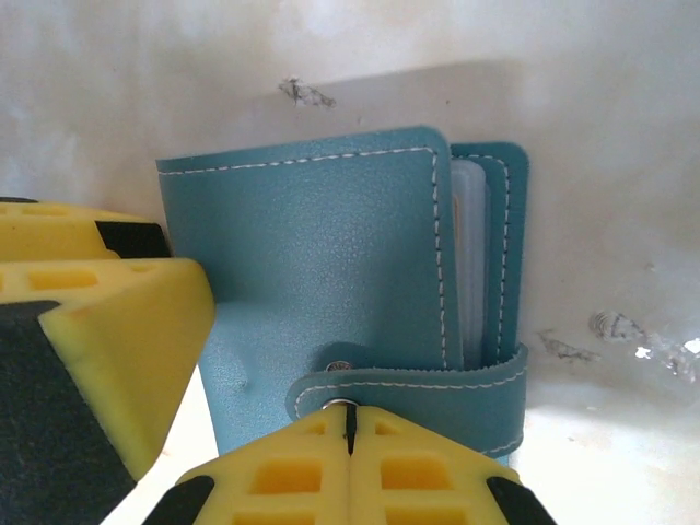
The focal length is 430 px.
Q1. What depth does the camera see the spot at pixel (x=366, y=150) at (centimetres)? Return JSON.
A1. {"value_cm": 7.6}

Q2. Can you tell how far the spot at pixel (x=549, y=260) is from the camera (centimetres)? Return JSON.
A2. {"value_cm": 8.7}

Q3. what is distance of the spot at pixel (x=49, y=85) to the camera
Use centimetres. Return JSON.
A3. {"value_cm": 12.0}

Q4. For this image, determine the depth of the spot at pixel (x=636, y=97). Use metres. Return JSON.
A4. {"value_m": 0.073}

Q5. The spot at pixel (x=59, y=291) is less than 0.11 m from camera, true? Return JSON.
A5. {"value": true}

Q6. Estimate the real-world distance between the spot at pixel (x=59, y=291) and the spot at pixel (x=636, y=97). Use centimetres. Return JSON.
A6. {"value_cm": 10.1}

